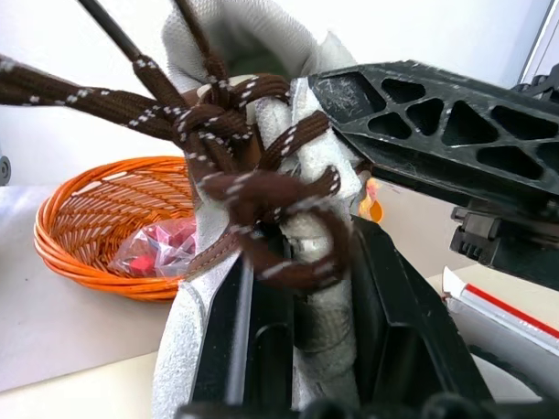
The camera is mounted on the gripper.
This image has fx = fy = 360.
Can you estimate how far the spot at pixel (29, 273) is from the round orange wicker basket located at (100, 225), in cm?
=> About 8.7 centimeters
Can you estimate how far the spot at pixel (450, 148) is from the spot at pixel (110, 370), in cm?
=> About 31.6 centimeters
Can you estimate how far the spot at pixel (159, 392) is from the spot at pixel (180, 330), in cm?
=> About 1.5 centimeters
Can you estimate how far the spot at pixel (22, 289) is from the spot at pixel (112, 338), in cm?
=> About 11.9 centimeters
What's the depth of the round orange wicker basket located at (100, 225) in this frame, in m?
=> About 0.433 meters
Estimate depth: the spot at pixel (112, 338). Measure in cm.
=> About 32.5 centimeters
